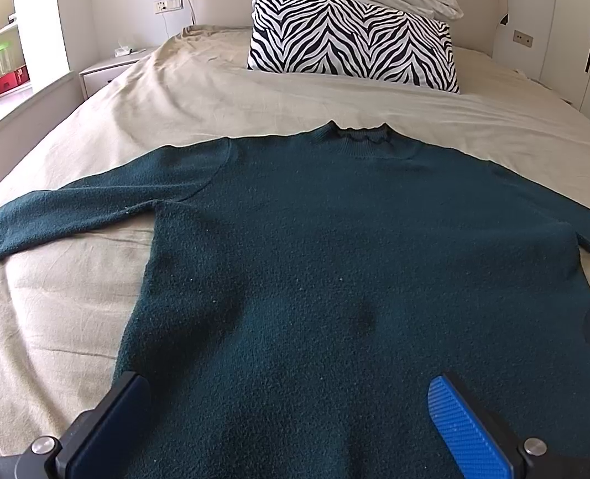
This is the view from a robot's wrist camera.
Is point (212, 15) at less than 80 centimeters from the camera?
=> no
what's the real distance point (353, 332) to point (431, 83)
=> 83.6 centimeters
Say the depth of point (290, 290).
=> 27.4 centimeters
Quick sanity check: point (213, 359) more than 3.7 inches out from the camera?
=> yes
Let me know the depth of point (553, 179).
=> 47.6 centimeters
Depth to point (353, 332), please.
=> 24.4 centimeters
